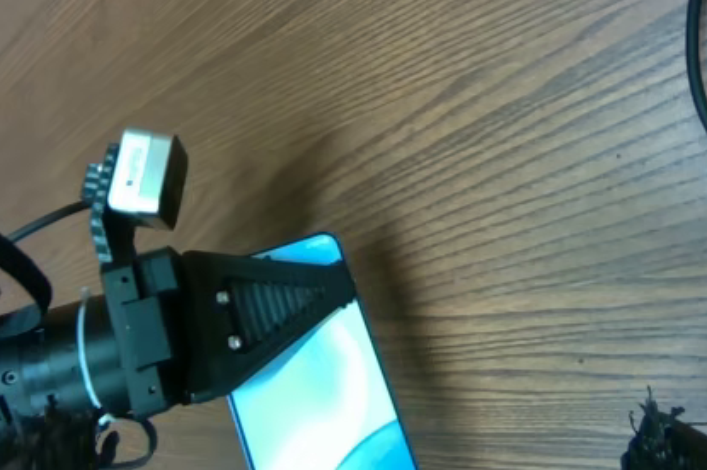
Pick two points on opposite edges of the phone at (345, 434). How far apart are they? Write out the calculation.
Actual span ≈ 7.4 cm
Opposite edges: (251, 468), (397, 417)
Span in pixels = sqrt((397 - 251)^2 + (468 - 417)^2) = 155 px
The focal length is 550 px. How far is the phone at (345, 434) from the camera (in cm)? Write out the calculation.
Distance = focal length * actual span / span in pixels = 550 * 7.4 / 155 = 26.3 cm
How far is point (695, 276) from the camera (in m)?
0.239
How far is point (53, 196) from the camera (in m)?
0.607
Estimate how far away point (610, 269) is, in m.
0.260
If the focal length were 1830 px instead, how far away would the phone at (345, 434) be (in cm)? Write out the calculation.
Distance = focal length * actual span / span in pixels = 1830 * 7.4 / 155 = 87.4 cm
